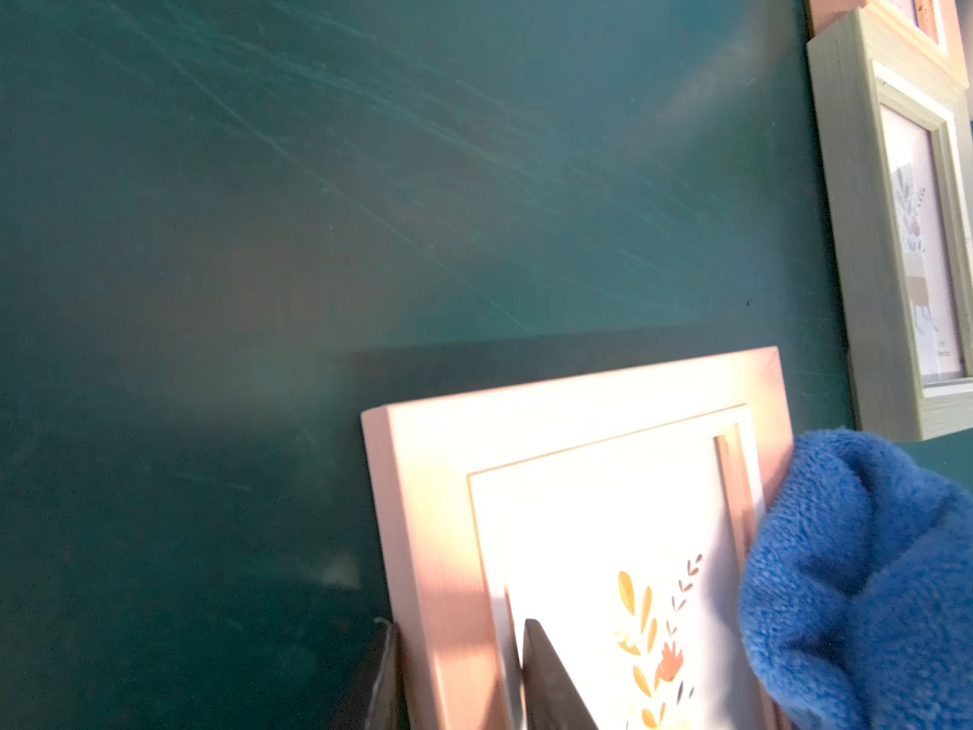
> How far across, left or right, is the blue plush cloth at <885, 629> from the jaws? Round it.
0.11m to the right
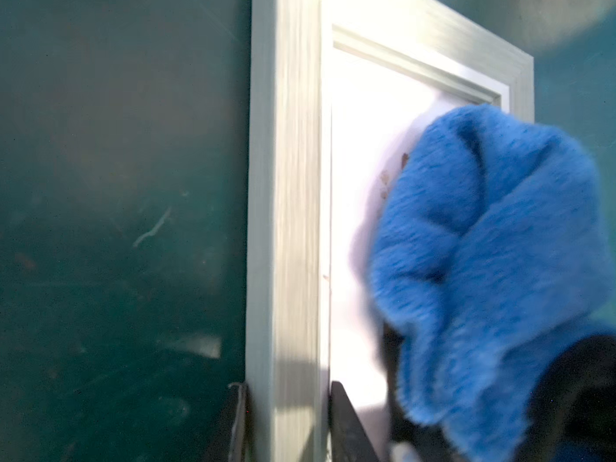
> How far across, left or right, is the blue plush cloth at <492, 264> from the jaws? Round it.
0.06m to the right
